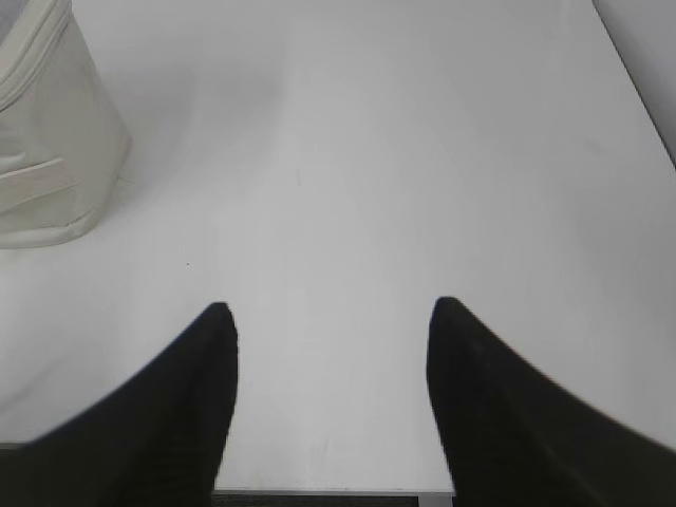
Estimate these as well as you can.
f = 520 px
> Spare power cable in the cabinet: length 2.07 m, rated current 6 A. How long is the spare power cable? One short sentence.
The spare power cable is 2.07 m long.
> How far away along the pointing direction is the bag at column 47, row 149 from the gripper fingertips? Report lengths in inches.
10.1 in
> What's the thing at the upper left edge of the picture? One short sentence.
It's a pale beige or grey fabric bag or bin, partly cut off by the frame.
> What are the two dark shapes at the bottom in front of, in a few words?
The white surface
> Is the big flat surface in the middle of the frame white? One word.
Yes
